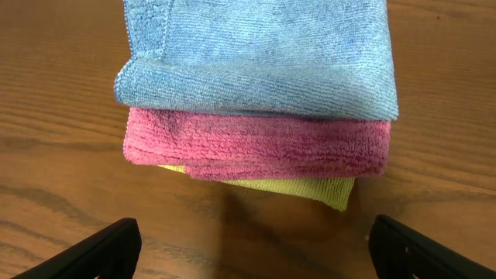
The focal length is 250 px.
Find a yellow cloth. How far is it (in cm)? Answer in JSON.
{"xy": [328, 190], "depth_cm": 16.2}
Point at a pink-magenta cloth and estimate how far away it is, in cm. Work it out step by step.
Location: (228, 147)
Opposite edges: (124, 141), (387, 155)
Size in pixels = √((387 − 124)² + (155 − 141)²) = 263 px
Real size ≈ 15.2 cm
Depth = focal length × real size / size in pixels = 250 × 15.2 / 263 = 14.4 cm
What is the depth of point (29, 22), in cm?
28.8
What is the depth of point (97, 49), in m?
0.261
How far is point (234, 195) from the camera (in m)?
0.185
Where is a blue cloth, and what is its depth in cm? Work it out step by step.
Location: (277, 57)
Opposite edges: (129, 60), (391, 60)
Size in pixels = 391 − 129 = 262 px
Real size ≈ 14.0 cm
Depth = focal length × real size / size in pixels = 250 × 14.0 / 262 = 13.4 cm
